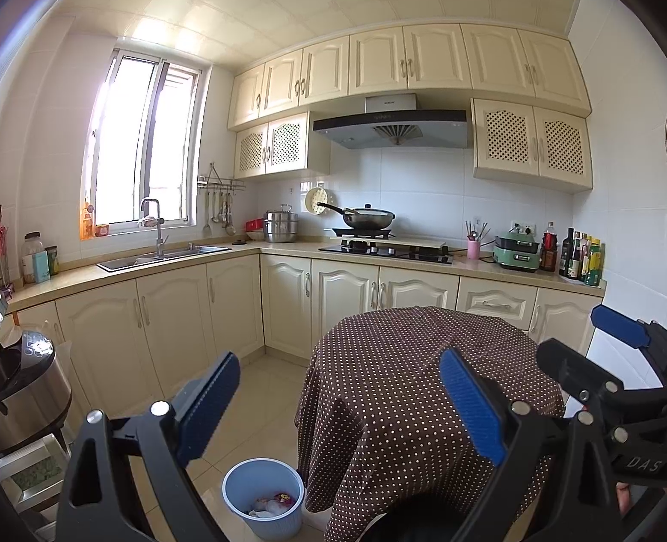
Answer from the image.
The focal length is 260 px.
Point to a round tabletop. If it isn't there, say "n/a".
(405, 371)
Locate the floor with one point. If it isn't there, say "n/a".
(268, 392)
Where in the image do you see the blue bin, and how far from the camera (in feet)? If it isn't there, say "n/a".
(263, 499), 2 ft
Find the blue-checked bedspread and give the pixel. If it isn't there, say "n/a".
n/a
